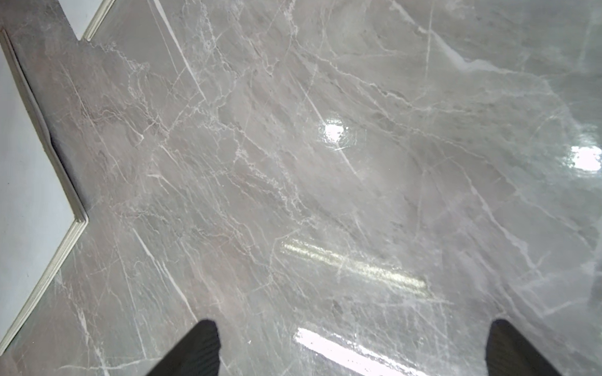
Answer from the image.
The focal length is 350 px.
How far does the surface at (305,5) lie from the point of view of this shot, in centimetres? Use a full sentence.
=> Looking through the camera, the surface at (305,5) is about 20.7 cm away.
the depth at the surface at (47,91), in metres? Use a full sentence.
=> The surface at (47,91) appears at a camera distance of 0.375 m.
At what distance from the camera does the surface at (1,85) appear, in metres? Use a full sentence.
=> The surface at (1,85) appears at a camera distance of 0.403 m.
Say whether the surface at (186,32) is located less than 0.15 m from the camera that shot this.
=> No
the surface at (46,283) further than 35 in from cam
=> No
